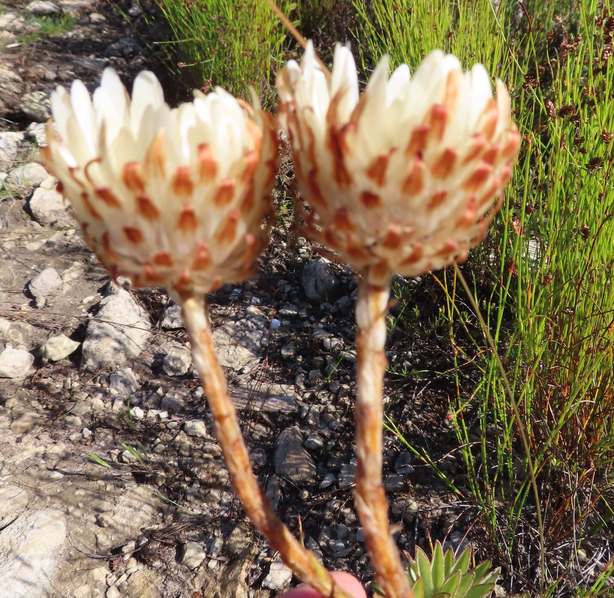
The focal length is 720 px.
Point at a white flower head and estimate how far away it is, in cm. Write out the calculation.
Pixel: (397, 158)
Edge pixels: (280, 103), (498, 206)
Apparent size = √((498 - 280)² + (206 - 103)²) = 241 px
Real size ≈ 4.0 cm
Depth = focal length · real size / apparent size = 720 · 4.0 / 241 = 12.0 cm
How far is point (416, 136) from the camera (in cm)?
11.3
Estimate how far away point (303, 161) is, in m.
0.12
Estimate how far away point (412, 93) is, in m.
0.12
